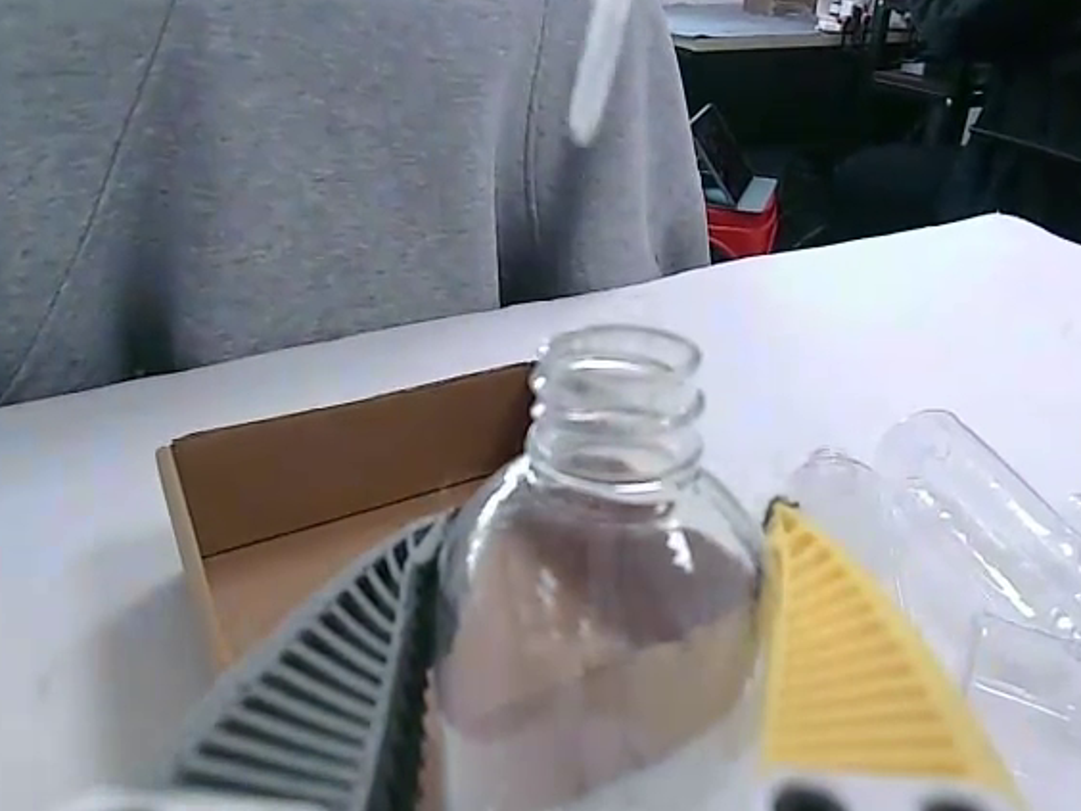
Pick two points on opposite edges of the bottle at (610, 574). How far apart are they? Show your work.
True size ≈ 4.0 cm
Opposite edges: (439, 574), (761, 574)
Size in the image = 761 - 439 = 322 px
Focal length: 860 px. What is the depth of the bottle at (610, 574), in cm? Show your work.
Depth = focal length × true size / size in the image = 860 × 4.0 / 322 = 10.7 cm
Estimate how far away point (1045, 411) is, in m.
0.422
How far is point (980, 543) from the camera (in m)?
0.337
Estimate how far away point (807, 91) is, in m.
2.050
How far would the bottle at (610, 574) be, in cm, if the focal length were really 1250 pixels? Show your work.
Depth = focal length × true size / size in the image = 1250 × 4.0 / 322 = 15.5 cm
